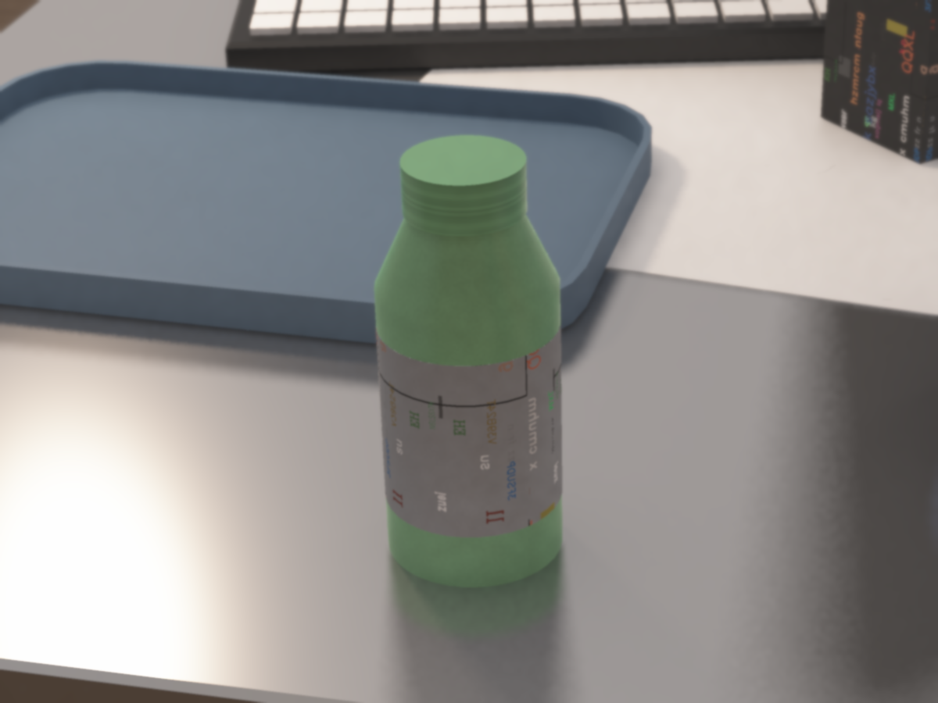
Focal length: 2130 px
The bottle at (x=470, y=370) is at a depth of 50 cm.
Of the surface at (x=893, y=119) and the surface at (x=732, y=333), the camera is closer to the surface at (x=732, y=333).
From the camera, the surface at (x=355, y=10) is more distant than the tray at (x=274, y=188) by 12 cm.
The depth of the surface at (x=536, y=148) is 77 cm.
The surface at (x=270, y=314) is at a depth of 65 cm.
